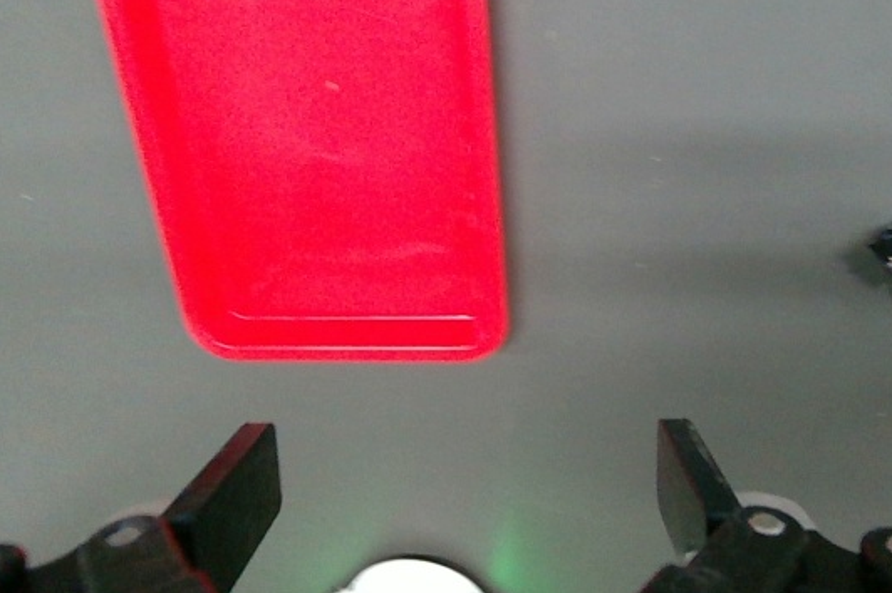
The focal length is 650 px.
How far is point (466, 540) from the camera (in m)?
0.629
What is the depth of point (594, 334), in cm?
53.3
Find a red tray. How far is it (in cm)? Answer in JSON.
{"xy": [322, 128], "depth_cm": 48.9}
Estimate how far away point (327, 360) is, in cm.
56.7
